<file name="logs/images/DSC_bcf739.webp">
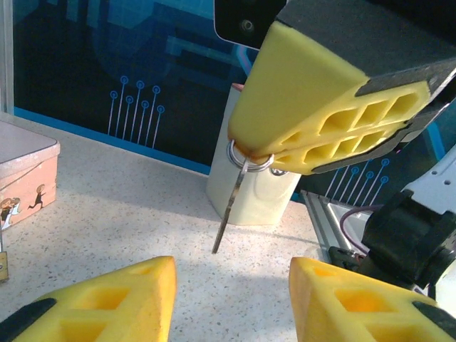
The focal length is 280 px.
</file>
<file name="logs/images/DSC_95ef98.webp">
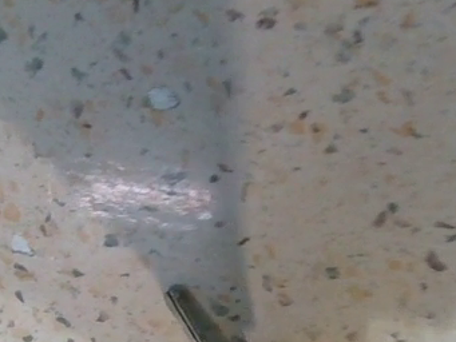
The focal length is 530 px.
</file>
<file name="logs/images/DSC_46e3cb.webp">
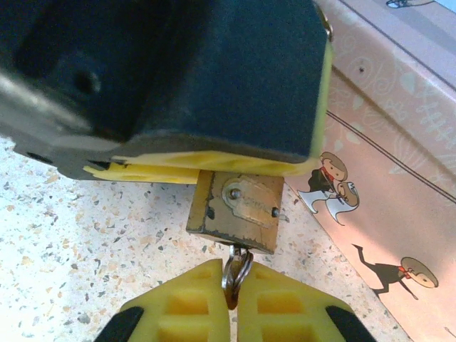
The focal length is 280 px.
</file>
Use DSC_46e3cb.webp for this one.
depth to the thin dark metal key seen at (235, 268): 8.2cm
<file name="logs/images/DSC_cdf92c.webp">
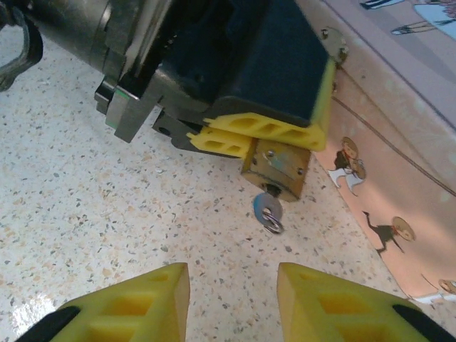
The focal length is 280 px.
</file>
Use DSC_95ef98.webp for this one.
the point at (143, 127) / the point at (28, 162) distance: 2.3cm
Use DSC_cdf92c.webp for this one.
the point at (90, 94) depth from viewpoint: 22.1cm
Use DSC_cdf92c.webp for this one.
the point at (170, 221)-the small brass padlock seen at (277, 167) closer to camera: the small brass padlock seen at (277, 167)
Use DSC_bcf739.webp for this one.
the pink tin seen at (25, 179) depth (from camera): 30.7cm
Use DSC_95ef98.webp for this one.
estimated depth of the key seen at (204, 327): 9.7cm
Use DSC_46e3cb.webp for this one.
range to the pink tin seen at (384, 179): 9.8cm
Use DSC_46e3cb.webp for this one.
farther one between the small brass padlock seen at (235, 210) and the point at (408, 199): the point at (408, 199)
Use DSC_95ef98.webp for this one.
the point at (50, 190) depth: 9.5cm
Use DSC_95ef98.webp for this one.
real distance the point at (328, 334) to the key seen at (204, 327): 2.3cm
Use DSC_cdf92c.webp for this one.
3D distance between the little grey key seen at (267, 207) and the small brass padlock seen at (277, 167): 1.8cm
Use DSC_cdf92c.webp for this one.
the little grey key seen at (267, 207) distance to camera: 12.2cm
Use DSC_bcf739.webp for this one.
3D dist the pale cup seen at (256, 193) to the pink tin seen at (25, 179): 29.9cm
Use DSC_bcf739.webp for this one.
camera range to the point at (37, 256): 28.8cm
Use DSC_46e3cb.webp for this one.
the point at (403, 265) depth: 10.4cm
